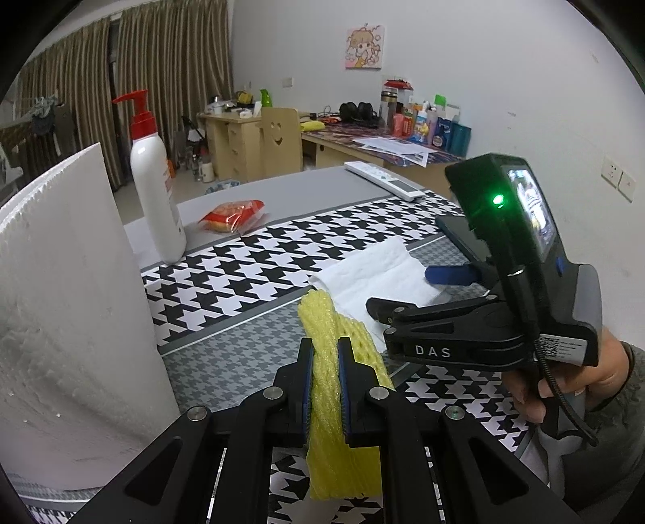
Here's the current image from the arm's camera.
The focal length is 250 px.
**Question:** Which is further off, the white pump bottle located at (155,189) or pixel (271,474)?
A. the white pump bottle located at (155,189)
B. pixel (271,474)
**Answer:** A. the white pump bottle located at (155,189)

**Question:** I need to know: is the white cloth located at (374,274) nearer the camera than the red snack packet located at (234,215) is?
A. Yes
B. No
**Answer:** A. Yes

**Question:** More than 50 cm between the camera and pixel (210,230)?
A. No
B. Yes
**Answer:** A. No

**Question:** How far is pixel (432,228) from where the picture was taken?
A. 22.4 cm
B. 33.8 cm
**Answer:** B. 33.8 cm

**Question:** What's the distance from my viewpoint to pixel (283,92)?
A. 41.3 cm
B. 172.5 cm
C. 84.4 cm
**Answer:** B. 172.5 cm

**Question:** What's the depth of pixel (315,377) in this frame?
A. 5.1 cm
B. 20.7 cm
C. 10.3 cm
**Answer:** C. 10.3 cm

